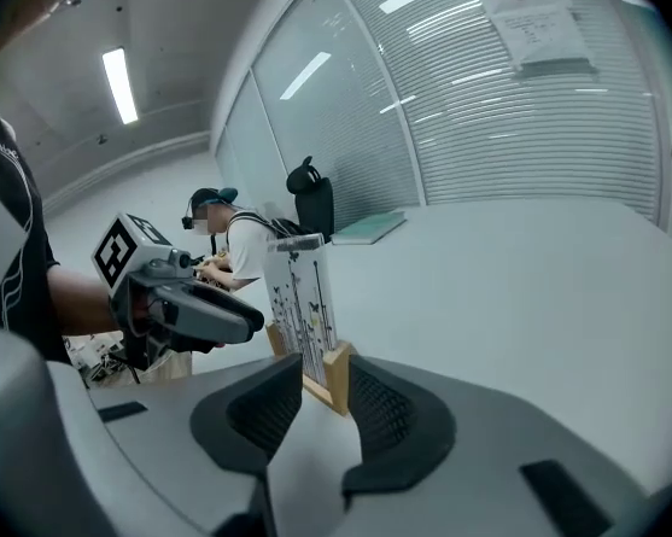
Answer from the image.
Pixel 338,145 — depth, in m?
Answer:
Around 1.015 m.
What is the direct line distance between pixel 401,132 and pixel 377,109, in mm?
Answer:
Best guess: 185 mm.
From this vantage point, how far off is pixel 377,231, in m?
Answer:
It's 0.571 m away.
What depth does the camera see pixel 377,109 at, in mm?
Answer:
Somewhere near 743 mm.
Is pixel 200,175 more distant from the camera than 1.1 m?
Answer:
Yes
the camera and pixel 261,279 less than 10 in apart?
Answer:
No
